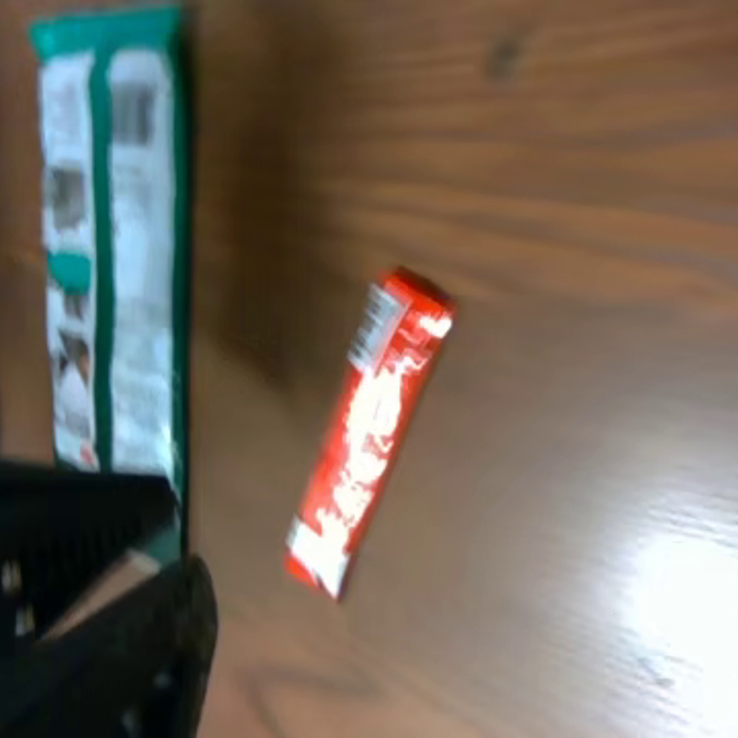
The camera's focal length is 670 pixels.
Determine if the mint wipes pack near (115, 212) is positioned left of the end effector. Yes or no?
yes
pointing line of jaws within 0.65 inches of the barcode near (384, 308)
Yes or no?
no
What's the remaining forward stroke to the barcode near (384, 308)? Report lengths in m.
0.181 meters
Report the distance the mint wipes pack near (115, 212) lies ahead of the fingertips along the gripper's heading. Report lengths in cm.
28.1 centimeters
